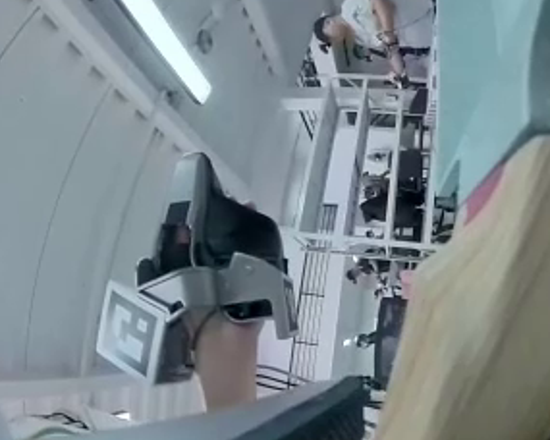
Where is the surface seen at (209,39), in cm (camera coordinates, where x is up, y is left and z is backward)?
(148.3, 62.9, -237.6)

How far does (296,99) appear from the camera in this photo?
396.7cm

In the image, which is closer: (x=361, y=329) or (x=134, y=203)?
(x=134, y=203)

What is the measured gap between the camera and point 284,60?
14.499ft

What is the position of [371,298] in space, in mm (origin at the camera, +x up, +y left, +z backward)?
(-1152, -1353, -3990)

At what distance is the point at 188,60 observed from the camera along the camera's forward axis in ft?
7.415

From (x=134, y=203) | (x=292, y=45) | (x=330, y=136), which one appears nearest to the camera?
(x=134, y=203)

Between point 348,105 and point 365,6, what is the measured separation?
77.40 inches

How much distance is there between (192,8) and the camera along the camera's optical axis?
8.770 feet

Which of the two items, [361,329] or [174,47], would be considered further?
[361,329]

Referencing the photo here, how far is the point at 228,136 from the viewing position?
3.616 meters

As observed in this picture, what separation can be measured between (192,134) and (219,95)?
2.956 feet

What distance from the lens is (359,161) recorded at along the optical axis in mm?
3210

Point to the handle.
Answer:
(522, 313)

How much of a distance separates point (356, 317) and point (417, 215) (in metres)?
1.808

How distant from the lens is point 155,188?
2.712 metres

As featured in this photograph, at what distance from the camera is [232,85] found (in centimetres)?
354.7

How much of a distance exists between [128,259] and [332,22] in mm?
2442
